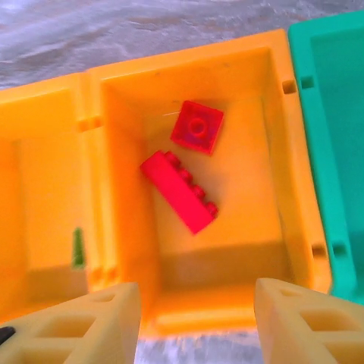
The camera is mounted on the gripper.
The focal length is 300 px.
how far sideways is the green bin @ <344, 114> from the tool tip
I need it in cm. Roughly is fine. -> The left/right gap between the gripper fingers and the green bin @ <344, 114> measures 12 cm right.
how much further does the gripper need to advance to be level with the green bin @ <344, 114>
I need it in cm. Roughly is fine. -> The along-axis distance from the fingertips to the green bin @ <344, 114> works out to 16 cm.
